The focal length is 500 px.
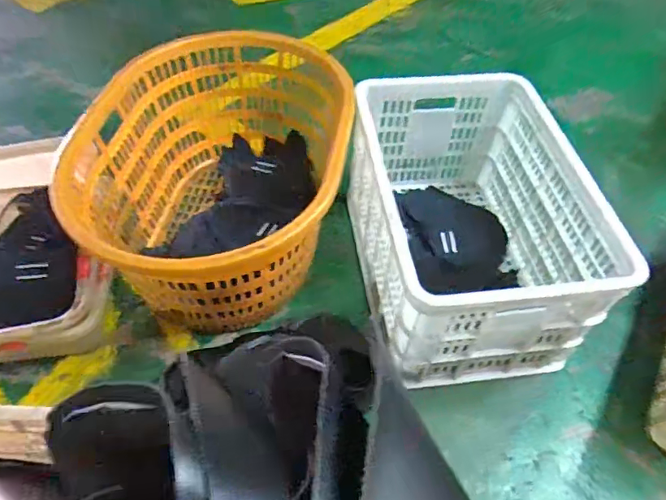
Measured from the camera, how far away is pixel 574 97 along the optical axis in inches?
66.44

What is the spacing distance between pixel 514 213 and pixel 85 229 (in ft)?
2.69

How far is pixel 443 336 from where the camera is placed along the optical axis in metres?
0.78

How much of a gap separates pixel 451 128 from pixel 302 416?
0.67 meters

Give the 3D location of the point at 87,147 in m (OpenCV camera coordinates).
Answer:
(-0.429, -0.180, 0.872)

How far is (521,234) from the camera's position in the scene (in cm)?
104.6

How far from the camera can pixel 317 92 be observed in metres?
1.13

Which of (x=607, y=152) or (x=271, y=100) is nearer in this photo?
(x=271, y=100)

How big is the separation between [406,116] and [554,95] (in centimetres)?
94.9

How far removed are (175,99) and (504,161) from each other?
28.82 inches

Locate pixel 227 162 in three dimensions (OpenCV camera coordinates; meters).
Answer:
(-0.260, -0.216, 1.233)

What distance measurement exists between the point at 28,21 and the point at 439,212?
1.39m

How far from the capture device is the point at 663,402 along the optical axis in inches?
33.15

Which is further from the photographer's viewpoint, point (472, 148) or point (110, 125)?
point (472, 148)

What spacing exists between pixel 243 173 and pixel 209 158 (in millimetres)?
88

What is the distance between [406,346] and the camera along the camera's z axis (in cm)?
80.0

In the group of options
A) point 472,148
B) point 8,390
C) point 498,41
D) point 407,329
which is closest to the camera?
point 407,329

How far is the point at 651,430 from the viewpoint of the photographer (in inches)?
33.24

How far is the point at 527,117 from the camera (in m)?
0.97

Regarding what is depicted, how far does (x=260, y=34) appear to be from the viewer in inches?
43.19

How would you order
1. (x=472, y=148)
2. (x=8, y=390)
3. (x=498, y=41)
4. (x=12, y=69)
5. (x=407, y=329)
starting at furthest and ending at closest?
(x=498, y=41) > (x=12, y=69) > (x=472, y=148) > (x=8, y=390) > (x=407, y=329)

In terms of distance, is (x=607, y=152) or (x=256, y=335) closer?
(x=256, y=335)

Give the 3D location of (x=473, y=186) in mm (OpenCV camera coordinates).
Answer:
(335, -153, 1194)
